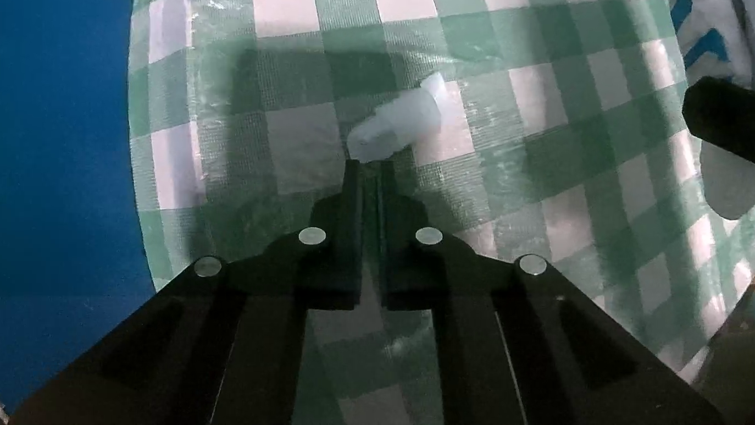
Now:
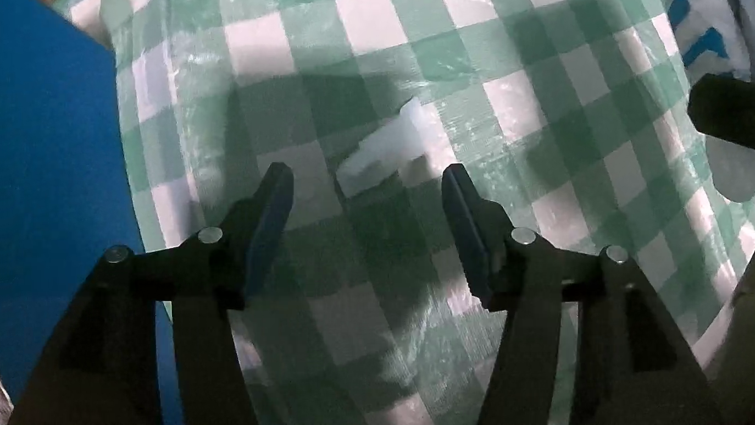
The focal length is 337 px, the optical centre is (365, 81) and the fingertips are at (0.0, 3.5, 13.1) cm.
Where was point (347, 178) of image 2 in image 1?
[357, 146]
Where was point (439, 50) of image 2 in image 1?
[468, 29]
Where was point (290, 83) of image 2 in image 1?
[312, 41]
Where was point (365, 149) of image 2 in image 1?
[380, 117]
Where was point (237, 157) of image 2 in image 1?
[246, 110]
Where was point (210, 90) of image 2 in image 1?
[226, 38]
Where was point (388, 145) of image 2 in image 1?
[404, 116]
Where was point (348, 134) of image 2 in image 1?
[365, 100]
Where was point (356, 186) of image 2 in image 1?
[366, 155]
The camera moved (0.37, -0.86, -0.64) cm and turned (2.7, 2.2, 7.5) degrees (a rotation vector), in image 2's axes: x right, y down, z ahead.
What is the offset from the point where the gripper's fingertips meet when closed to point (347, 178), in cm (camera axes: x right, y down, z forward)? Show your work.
Match in image 1: (357, 146)
Lens distortion: too large to triangulate
Depth by eye: about 14.6 cm
Right of the camera = (x - centre x) * depth / focal length = (347 - 365) * 14.6 / 337 = -0.8 cm
Down from the camera = (y - centre y) * depth / focal length = (178 - 81) * 14.6 / 337 = 4.2 cm
Offset = (right, down, depth) - fingertips = (-0.8, 4.2, 14.6) - (0.0, 3.5, 13.1) = (-0.8, 0.7, 1.5) cm
If I closed now, would that point be between the fingertips? maybe
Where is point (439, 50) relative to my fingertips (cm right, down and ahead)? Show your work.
Match in image 1: (468, 29)
Lens distortion: too large to triangulate
Depth by eye: about 17.4 cm
Right of the camera = (x - centre x) * depth / focal length = (439 - 365) * 17.4 / 337 = 3.8 cm
Down from the camera = (y - centre y) * depth / focal length = (50 - 81) * 17.4 / 337 = -1.6 cm
Offset = (right, down, depth) - fingertips = (3.8, -1.6, 17.4) - (0.0, 3.5, 13.1) = (3.8, -5.1, 4.3) cm
If I closed now, would that point be between the fingertips? no
